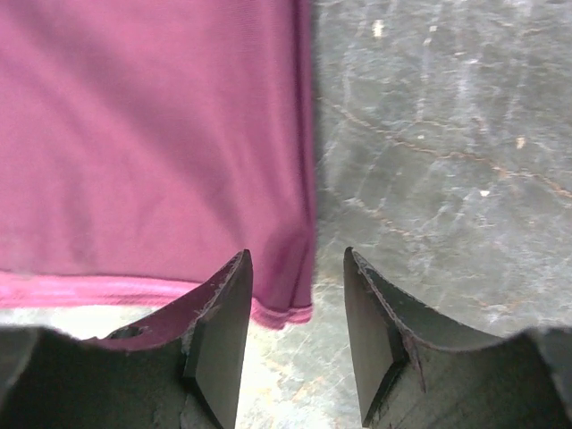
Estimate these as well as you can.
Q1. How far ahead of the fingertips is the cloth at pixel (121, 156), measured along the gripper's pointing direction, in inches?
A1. 1.8 inches

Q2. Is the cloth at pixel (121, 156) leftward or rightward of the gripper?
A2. left

